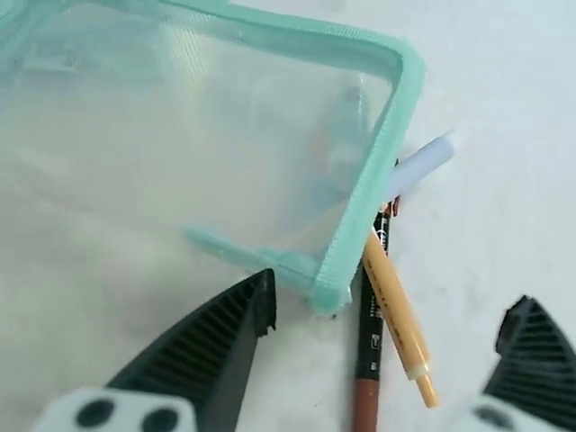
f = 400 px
I'd like the distance from the camera to point <319, 405>. (Unit: millimeters) -> About 170 mm.
Straight-line distance, point <54, 391> to the pens near <366, 359>, in millimeters? -> 126 mm
What's the camera's distance to point <54, 391>, in millimeters? -> It's 158 mm away.
Measure how far point <38, 324> and point <468, 147> are from each other. (Unit: millimeters) -> Somewhere around 246 mm.
